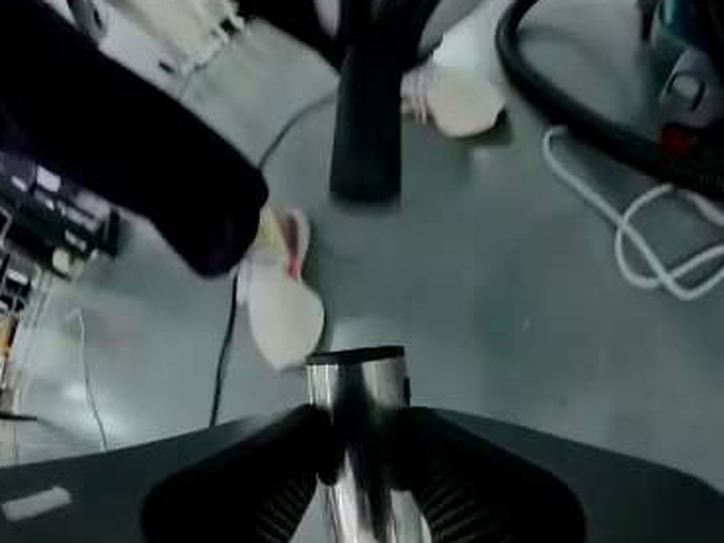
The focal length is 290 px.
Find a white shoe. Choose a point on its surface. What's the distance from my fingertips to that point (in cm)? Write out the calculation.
Where the fingertips would meet: pixel (346, 398), depth: about 10.7 cm
White shoe: pixel (283, 311), depth: about 35.8 cm
Forward = object depth - fingertip depth = 35.8 - 10.7 = 25.1 cm
Right of the fingertips: about -9.4 cm
Down from the fingertips: about 1.2 cm
Straight-line distance = sqrt(forward^2 + right^2 + down^2) = sqrt(25.1^2 + (-9.4)^2 + 1.2^2) = 26.8 cm
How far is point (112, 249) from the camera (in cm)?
77.3
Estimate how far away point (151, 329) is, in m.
0.537
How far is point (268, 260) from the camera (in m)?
0.353
